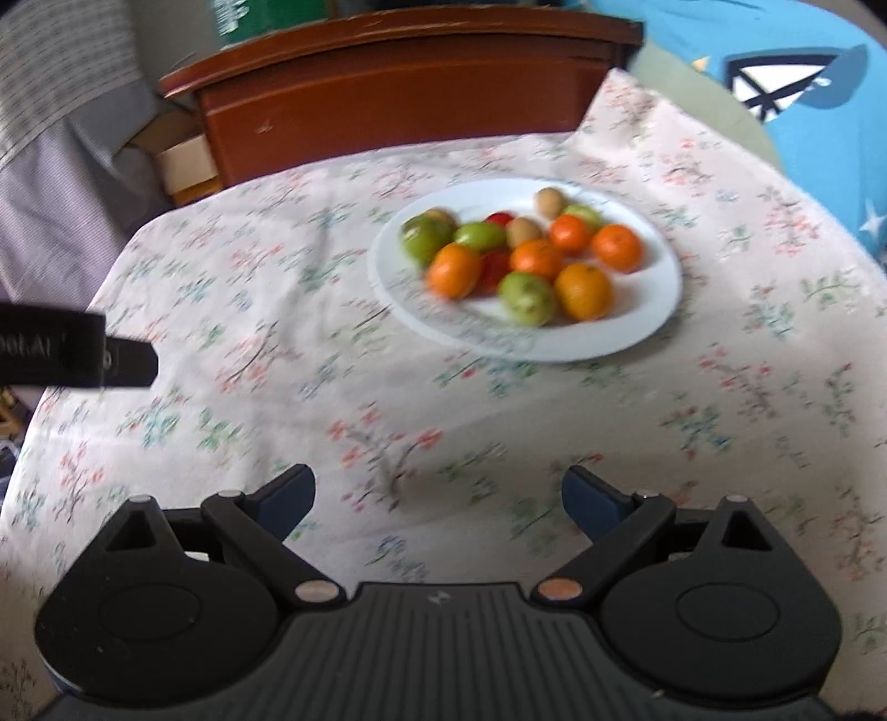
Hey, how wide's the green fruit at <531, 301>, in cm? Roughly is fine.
3
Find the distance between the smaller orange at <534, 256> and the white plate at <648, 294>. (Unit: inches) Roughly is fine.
3
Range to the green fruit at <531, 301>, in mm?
205
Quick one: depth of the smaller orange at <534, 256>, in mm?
229
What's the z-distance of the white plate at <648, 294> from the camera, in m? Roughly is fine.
0.23
